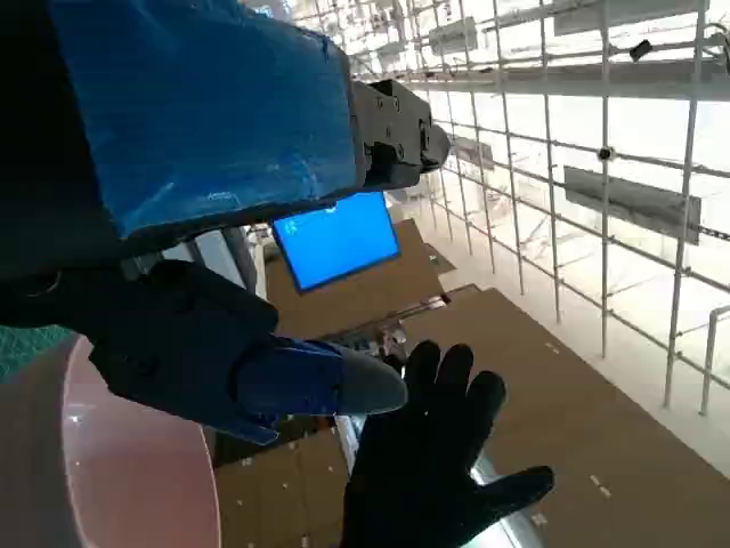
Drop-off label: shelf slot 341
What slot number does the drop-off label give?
Slot 341
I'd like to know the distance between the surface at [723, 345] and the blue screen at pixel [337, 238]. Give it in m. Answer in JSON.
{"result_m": 2.69}
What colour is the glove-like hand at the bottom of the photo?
Black
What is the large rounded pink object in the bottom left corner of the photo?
It looks like a pink container with a curved rim.
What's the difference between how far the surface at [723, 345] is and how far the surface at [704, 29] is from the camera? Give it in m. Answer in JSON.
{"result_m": 0.53}
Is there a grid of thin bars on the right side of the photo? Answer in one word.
Yes
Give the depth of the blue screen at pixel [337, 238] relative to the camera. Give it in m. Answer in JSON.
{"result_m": 1.36}
